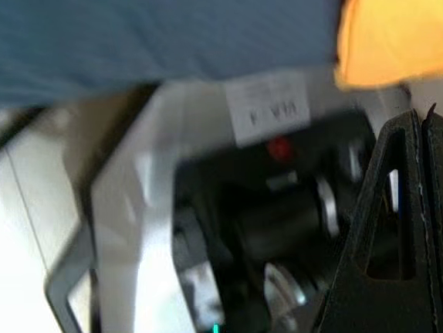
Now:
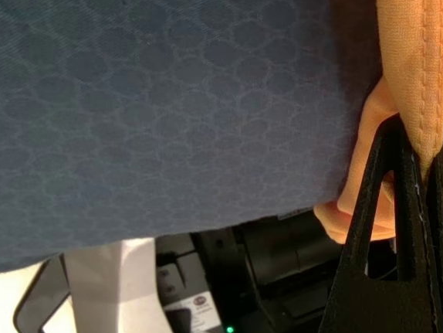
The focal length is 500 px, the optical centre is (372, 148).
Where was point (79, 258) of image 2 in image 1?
[106, 222]
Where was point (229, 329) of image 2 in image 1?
[225, 302]
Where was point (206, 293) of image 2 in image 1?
[206, 264]
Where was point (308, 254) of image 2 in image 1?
[292, 231]
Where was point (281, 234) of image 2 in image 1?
[270, 212]
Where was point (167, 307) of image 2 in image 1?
[180, 278]
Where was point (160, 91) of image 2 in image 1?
out of view
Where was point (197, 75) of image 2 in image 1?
out of view
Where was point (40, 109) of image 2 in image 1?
out of view
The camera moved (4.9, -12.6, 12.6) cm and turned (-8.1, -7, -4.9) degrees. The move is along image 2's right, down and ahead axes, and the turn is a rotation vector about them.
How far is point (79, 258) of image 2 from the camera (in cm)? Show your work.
Same point in image 1: (106, 222)
Lens distortion: small
Without the rotation = (106, 222) rotated by (8.1, 7, 4.9) degrees = (180, 130)
Shift in y = 130 - 258 = -128 px
Pixels from centre = 130 - 148 = -18 px
Depth = (focal length * move down - pixels from centre * move ahead) / shift = (500 * (-12.6) - (-18) * 12.6) / (-128) = (-6300 - (-226.8)) / (-128) = -6073.2 / (-128) = 47.4 cm
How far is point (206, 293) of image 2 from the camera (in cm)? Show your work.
Same point in image 1: (206, 264)
Lens distortion: small
Without the rotation = (206, 264) rotated by (8.1, 7, 4.9) degrees = (268, 178)
Shift in y = 178 - 293 = -115 px
Pixels from centre = 178 - 148 = 30 px
Depth = (focal length * move down - pixels from centre * move ahead) / shift = (500 * (-12.6) - 30 * 12.6) / (-115) = (-6300 - 378) / (-115) = -6678 / (-115) = 58.1 cm
